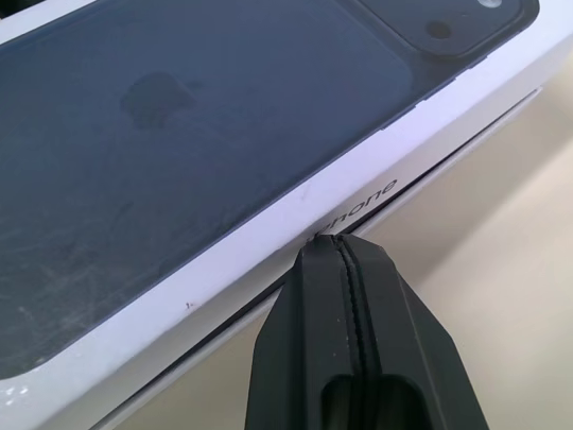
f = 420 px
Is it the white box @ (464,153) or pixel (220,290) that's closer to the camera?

pixel (220,290)

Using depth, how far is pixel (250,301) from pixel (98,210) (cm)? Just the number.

4.0

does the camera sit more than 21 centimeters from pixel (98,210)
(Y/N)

N

